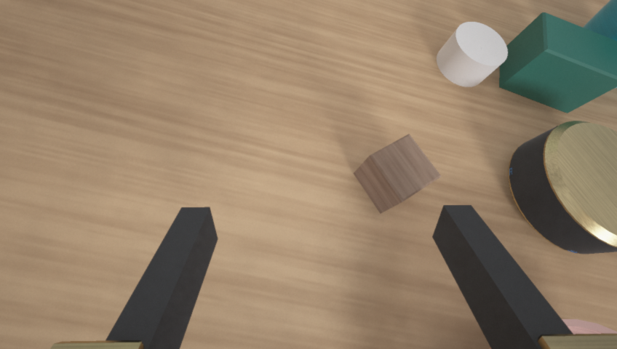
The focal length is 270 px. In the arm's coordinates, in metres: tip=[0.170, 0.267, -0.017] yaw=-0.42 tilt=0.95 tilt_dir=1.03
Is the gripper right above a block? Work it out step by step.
Block: at (396, 173)
Spot straight below the gripper: (312, 233)
Offset right in the picture ≈ 0.040 m
Offset up in the picture ≈ 0.028 m
Picture right, in the arm's axes = (cos(yaw), sin(yaw)) = (cos(-0.42), sin(-0.42)) = (0.913, -0.408)
Picture up, in the arm's axes = (-sin(yaw), cos(yaw)) = (0.408, 0.913)
Move = offset right × picture right + offset up × picture up = 0.040 × (0.913, -0.408) + 0.028 × (0.408, 0.913) = (0.048, 0.009) m
Goal = tip + move = (0.170, 0.267) + (0.048, 0.009) = (0.218, 0.276) m
Distance to move = √(0.048² + 0.009²) = 0.049 m
Lined up (within 0.02 m)? 0.049 ≥ 0.02, so no
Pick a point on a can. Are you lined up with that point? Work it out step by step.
Can: at (569, 186)
Spot straight below the gripper: (312, 233)
Offset right in the picture ≈ 0.144 m
Offset up in the picture ≈ 0.023 m
Picture right, in the arm's axes = (cos(yaw), sin(yaw)) = (cos(-0.42), sin(-0.42)) = (0.913, -0.408)
Picture up, in the arm's axes = (-sin(yaw), cos(yaw)) = (0.408, 0.913)
Move = offset right × picture right + offset up × picture up = 0.144 × (0.913, -0.408) + 0.023 × (0.408, 0.913) = (0.141, -0.038) m
Goal = tip + move = (0.170, 0.267) + (0.141, -0.038) = (0.311, 0.229) m
Distance to move = √(0.141² + (-0.038)²) = 0.146 m
Lined up (within 0.02 m)? 0.146 ≥ 0.02, so no
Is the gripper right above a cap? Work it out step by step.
Cap: at (471, 54)
Spot straight below the gripper: (312, 233)
Offset right in the picture ≈ 0.115 m
Offset up in the picture ≈ 0.127 m
Picture right, in the arm's axes = (cos(yaw), sin(yaw)) = (cos(-0.42), sin(-0.42)) = (0.913, -0.408)
Picture up, in the arm's axes = (-sin(yaw), cos(yaw)) = (0.408, 0.913)
Move = offset right × picture right + offset up × picture up = 0.115 × (0.913, -0.408) + 0.127 × (0.408, 0.913) = (0.157, 0.069) m
Goal = tip + move = (0.170, 0.267) + (0.157, 0.069) = (0.327, 0.336) m
Distance to move = √(0.157² + 0.069²) = 0.171 m
Lined up (within 0.02 m)? 0.171 ≥ 0.02, so no
